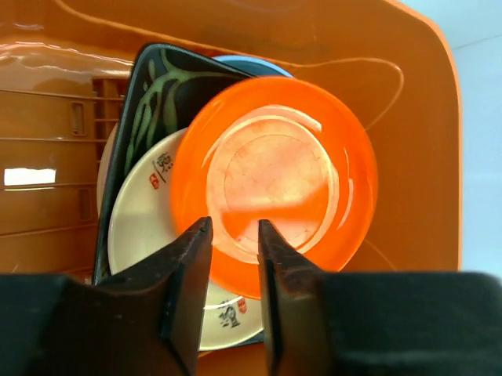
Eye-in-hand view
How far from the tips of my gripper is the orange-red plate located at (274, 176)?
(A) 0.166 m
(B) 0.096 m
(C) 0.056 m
(C) 0.056 m
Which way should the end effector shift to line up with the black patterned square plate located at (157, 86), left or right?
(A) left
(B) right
(A) left
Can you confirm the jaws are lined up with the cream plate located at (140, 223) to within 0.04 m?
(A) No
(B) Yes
(A) No
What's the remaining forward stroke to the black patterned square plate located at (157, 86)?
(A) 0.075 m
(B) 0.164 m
(A) 0.075 m
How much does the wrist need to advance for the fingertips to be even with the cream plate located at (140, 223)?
0.019 m
